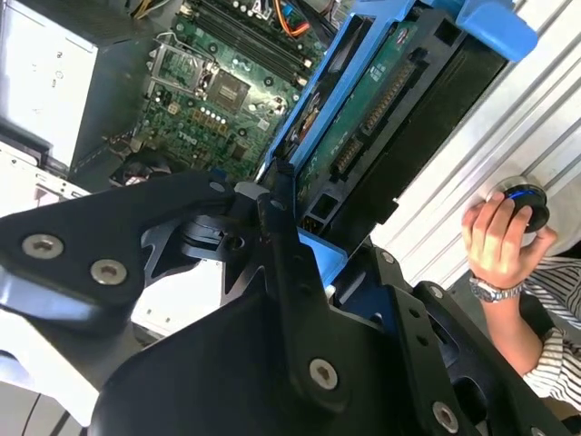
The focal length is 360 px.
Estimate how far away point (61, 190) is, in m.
0.363
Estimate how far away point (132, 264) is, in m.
0.074
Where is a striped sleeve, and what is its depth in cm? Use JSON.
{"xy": [556, 377], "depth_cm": 64.3}
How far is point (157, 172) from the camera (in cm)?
42.3
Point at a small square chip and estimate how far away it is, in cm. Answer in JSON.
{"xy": [229, 91], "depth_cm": 44.7}
